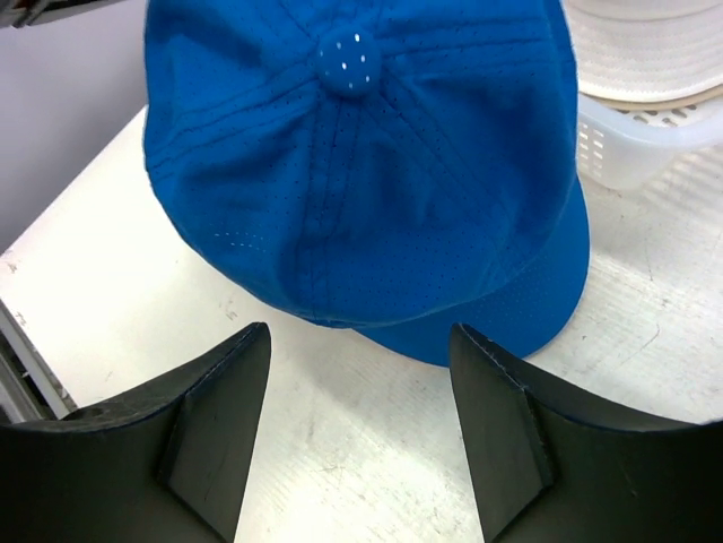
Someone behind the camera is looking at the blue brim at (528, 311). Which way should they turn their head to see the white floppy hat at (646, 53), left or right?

right

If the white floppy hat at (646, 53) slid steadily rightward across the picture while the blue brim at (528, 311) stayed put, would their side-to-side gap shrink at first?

no

